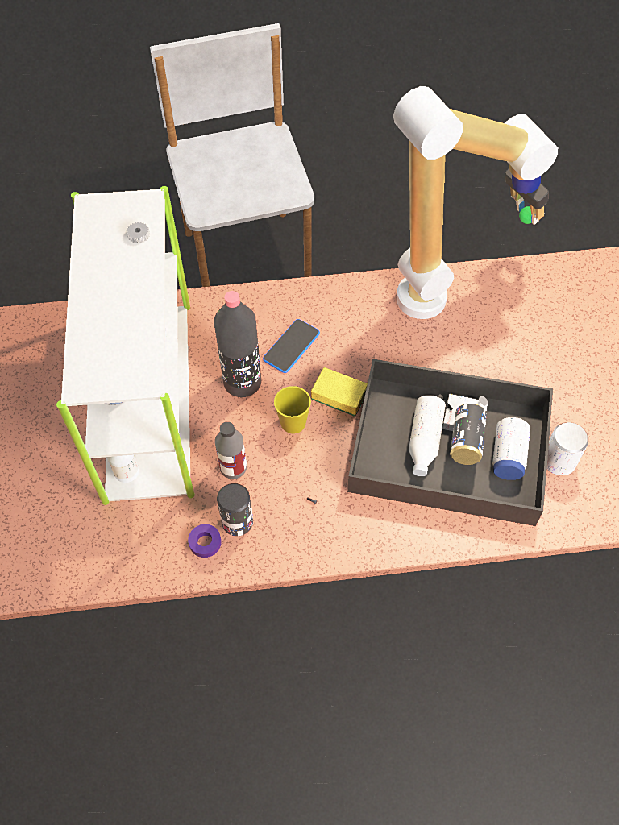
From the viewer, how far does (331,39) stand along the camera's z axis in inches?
164.97

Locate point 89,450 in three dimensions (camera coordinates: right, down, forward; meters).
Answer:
(-0.427, 0.075, 1.773)

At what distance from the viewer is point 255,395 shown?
2076 millimetres

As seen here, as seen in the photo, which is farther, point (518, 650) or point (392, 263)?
point (392, 263)

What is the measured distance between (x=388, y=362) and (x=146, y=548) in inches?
26.03

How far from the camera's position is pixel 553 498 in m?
1.94

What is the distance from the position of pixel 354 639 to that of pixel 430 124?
1.63m

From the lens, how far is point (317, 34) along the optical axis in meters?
4.21

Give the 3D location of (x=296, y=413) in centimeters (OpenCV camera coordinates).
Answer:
(-3.0, 0.3, 204.5)

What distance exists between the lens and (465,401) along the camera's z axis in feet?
6.66

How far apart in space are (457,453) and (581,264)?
2.268 feet

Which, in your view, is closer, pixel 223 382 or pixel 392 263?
pixel 223 382

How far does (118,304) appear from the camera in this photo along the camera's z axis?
1713 millimetres

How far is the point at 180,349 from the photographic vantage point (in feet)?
7.00

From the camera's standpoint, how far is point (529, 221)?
7.044 feet

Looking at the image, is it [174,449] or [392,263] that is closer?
[174,449]

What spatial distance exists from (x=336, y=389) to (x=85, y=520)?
24.16 inches
